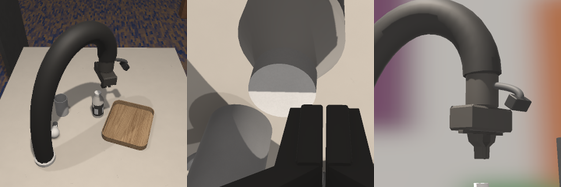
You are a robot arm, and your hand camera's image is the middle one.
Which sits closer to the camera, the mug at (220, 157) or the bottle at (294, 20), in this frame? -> the bottle
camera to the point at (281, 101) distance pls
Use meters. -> 0.174 m
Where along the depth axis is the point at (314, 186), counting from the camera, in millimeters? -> 97 mm
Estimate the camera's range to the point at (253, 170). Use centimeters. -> 33.2 cm
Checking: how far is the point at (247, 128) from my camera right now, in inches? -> 14.1 in
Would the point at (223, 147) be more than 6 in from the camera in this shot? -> yep
